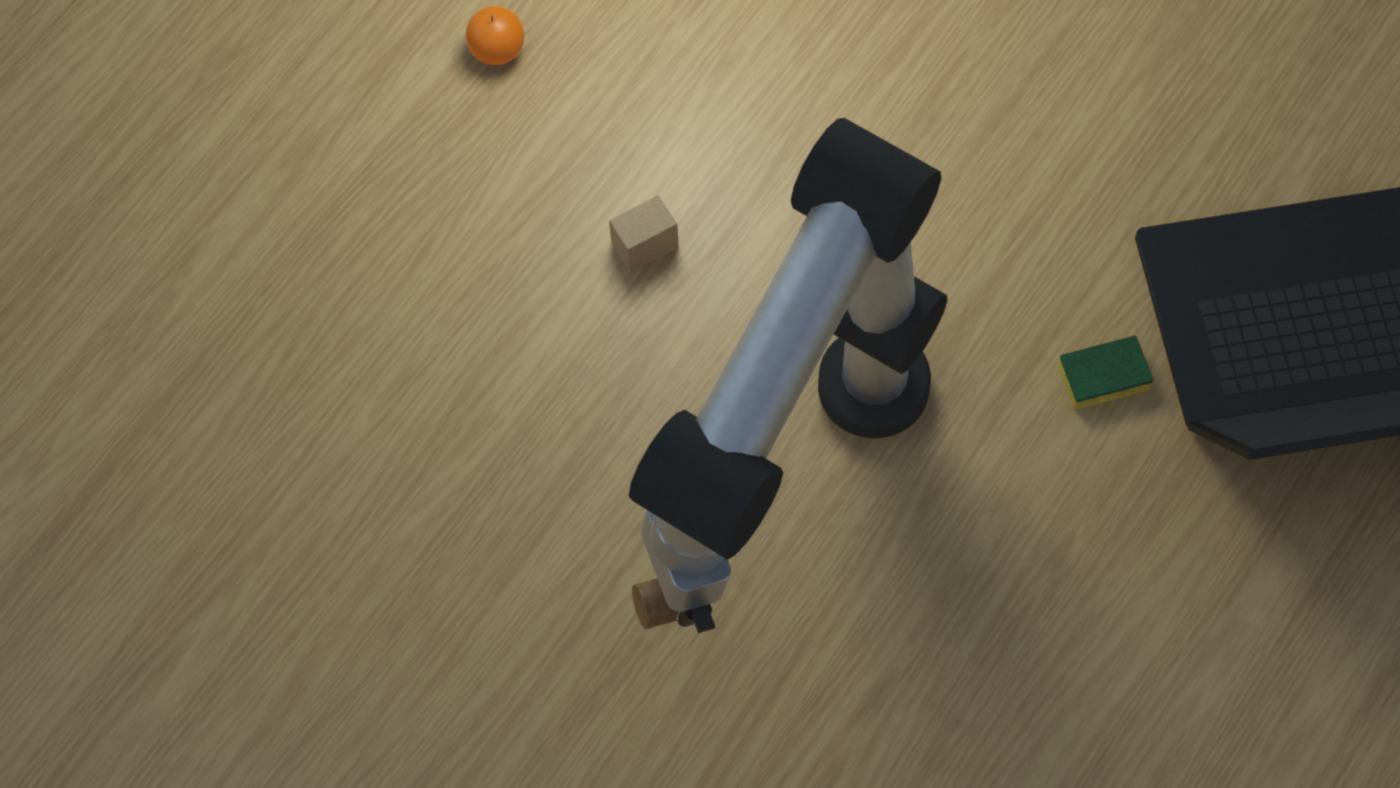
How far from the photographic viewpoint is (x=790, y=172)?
269.7 centimetres

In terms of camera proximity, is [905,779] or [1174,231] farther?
[1174,231]

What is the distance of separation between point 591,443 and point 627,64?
46.7 centimetres

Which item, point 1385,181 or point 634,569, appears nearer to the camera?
point 634,569

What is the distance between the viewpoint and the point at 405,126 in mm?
2730

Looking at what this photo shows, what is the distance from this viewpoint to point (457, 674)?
2.463 metres

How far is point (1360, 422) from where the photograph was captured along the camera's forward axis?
239.8 centimetres

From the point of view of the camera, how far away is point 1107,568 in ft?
8.193

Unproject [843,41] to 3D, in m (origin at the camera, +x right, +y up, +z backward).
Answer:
(0.162, 0.399, -2.766)

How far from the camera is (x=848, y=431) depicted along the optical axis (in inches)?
100.75

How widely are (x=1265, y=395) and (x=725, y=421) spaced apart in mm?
777

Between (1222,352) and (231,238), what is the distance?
1.076 meters

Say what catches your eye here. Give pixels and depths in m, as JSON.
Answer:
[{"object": "box", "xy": [644, 233], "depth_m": 2.607}, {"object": "laptop", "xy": [1282, 322], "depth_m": 2.595}]

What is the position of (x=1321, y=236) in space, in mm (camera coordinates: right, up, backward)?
(671, 170, -2638)

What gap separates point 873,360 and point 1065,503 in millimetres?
265

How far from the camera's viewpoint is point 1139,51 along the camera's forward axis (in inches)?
108.40

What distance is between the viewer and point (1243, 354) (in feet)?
8.465

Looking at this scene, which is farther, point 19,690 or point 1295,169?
point 1295,169
